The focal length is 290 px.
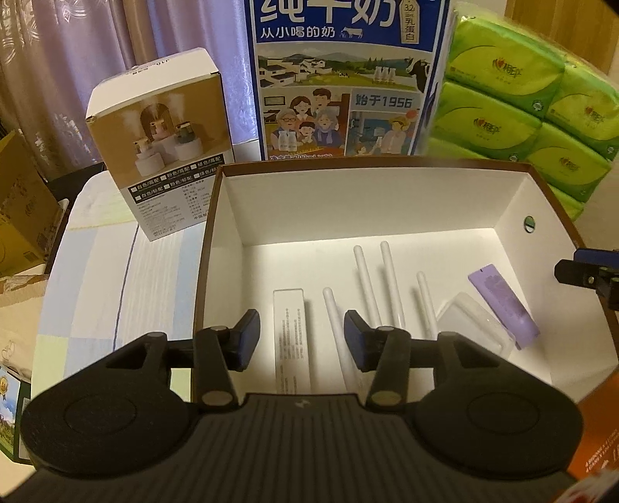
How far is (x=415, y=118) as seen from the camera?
1.131 feet

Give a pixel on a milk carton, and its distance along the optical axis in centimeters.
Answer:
(344,77), 29.9 centimeters

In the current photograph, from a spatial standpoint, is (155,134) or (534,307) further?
(534,307)

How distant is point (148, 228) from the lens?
0.316 meters

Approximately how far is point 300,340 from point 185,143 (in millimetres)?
214

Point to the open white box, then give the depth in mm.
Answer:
[371, 201], 282 mm

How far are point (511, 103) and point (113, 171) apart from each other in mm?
434

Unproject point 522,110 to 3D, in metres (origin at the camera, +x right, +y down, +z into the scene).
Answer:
(0.250, -0.155, 0.230)

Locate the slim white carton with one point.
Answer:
[290,341]

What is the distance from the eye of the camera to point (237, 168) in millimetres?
241

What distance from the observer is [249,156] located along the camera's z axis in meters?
0.400

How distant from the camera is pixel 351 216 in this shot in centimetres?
29.9

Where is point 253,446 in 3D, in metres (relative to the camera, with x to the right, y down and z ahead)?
(-0.010, 0.039, 0.046)

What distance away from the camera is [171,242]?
0.333 m

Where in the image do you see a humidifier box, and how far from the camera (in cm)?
(162, 142), 24.4 cm

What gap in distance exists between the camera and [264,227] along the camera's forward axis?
0.303 metres

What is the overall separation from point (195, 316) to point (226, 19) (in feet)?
3.816

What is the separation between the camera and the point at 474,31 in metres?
0.193

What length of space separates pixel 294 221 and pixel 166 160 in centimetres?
14.8

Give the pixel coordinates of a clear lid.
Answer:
[474, 323]

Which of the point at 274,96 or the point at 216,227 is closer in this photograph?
the point at 216,227

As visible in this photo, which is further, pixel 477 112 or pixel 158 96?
pixel 477 112

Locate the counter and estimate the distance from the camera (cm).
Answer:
(92,271), 30.4 cm
